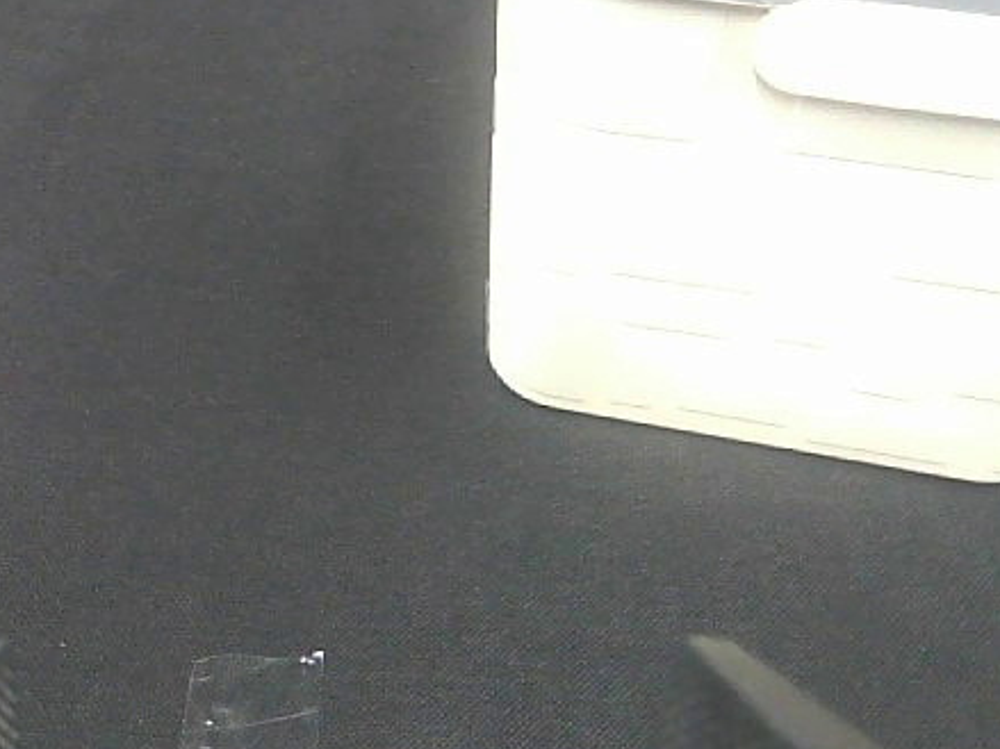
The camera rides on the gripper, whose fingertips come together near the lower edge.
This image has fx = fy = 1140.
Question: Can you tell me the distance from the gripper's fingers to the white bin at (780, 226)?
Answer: roughly 277 mm

